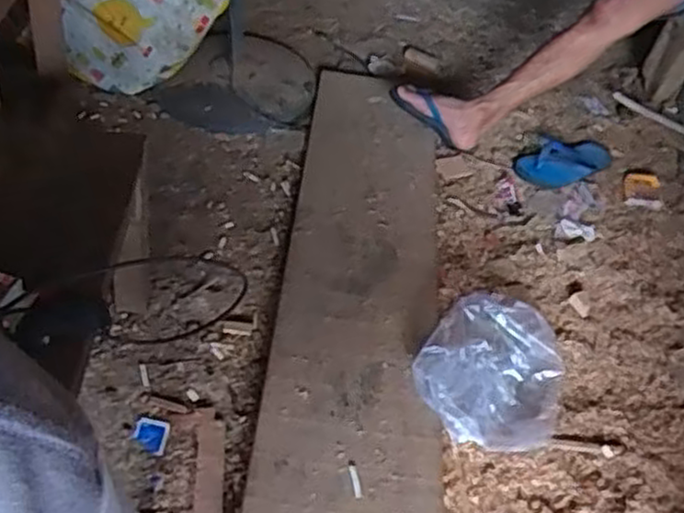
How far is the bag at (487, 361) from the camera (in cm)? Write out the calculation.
Edges: (489, 292), (489, 451)
Real size ≈ 25.8 cm
Size in pixels = 451 - 292 = 159 px
Focal length ≈ 740 px
Distance = focal length · real size / size in pixels = 740 · 25.8 / 159 = 120.1 cm
